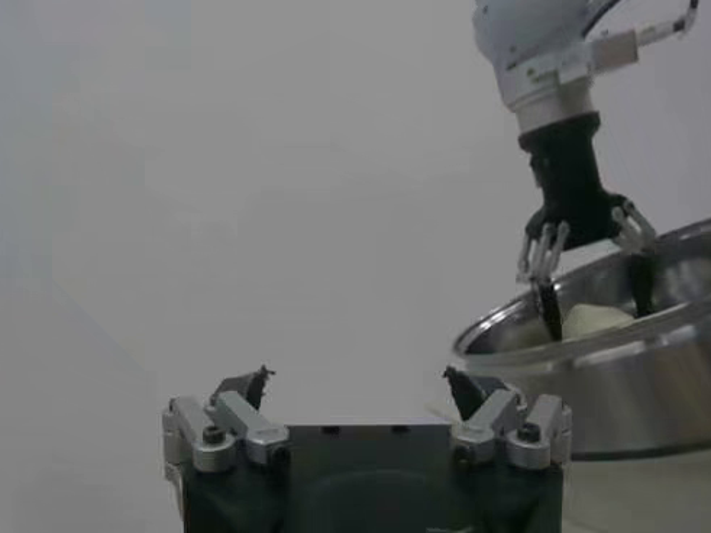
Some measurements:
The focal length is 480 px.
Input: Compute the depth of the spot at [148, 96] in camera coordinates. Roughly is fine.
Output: 66 cm.
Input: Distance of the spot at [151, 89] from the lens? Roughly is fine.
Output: 66 cm.
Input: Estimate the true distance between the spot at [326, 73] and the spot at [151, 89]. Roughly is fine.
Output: 25 cm.
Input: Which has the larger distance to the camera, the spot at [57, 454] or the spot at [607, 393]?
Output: The spot at [57, 454].
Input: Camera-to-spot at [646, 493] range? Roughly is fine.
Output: 28 cm.
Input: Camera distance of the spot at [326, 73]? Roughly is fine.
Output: 71 cm.
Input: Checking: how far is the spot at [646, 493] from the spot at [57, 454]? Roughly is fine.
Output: 67 cm.
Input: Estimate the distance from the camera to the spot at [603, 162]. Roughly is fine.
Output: 77 cm.
